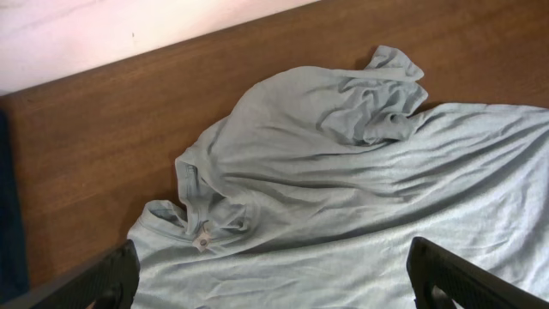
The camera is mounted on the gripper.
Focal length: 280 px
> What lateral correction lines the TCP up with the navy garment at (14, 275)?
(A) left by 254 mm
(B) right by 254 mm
(A)
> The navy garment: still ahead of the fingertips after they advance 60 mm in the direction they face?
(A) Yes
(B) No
(A)
